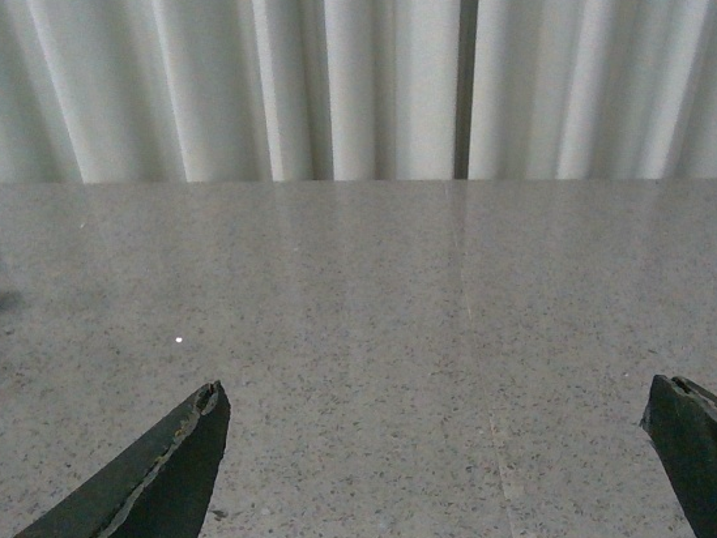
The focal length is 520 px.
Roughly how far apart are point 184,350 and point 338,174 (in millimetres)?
392

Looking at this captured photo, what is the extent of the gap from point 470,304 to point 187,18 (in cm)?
48.5

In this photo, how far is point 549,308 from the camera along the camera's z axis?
409 mm

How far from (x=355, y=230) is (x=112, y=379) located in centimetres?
28.0

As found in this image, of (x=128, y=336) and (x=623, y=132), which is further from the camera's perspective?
(x=623, y=132)

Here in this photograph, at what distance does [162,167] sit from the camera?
0.76m

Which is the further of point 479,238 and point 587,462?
point 479,238

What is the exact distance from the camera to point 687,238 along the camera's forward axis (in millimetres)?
511

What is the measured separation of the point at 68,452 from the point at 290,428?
0.12 metres

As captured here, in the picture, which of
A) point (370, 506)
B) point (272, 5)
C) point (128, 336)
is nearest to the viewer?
point (370, 506)

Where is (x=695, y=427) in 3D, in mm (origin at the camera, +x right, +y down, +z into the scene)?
(56, 27, 84)

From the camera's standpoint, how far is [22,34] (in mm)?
673

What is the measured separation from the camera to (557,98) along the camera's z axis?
2.152 feet

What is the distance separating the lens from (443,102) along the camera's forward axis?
652mm

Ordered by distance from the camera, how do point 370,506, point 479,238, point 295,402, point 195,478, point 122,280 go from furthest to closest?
point 479,238
point 122,280
point 295,402
point 370,506
point 195,478

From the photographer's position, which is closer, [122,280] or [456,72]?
[122,280]

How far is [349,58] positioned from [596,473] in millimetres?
531

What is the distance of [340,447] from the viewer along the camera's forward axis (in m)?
0.29

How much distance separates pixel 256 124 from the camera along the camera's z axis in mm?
717

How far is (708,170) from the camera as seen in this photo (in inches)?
26.89

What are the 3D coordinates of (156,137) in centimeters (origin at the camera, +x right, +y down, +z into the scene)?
(-28.2, -18.3, 73.9)

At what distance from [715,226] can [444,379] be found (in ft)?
1.29

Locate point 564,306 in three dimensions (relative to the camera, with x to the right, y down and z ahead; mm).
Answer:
(167, 30, 412)
